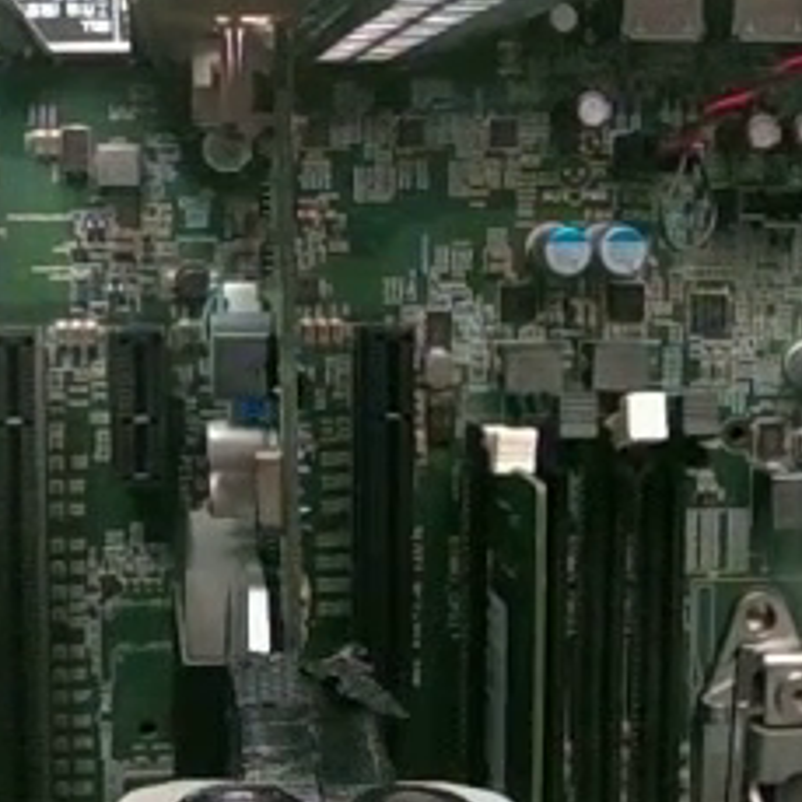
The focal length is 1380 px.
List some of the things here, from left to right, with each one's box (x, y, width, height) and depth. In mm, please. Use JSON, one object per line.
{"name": "black memory slot", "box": [109, 322, 66, 168], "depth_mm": 227}
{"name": "black memory slot", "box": [350, 326, 70, 378], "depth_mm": 232}
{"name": "blue capacitor", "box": [595, 224, 56, 56], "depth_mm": 228}

